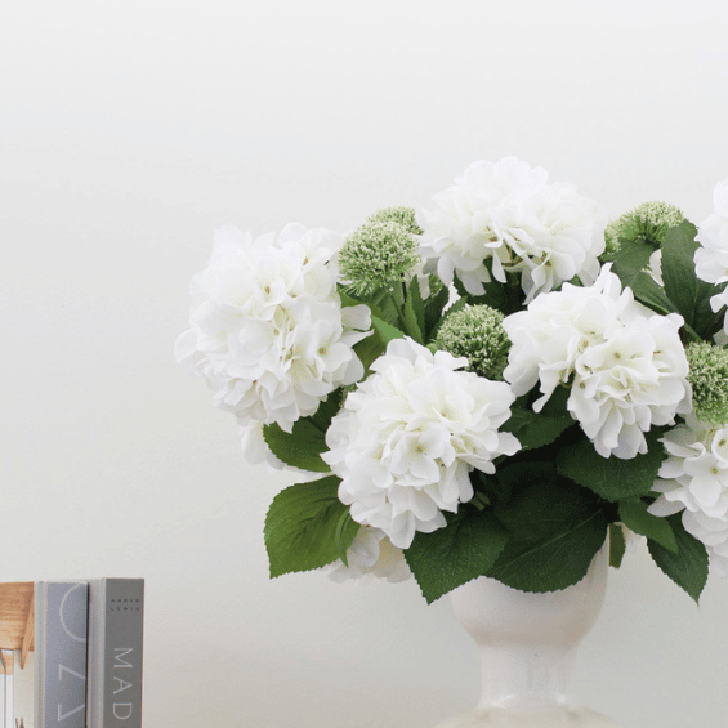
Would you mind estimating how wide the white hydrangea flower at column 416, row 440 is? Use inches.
approx. 4.7 inches
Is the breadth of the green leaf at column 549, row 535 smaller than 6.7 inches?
yes
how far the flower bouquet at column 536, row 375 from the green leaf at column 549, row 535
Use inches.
approx. 4.7 inches
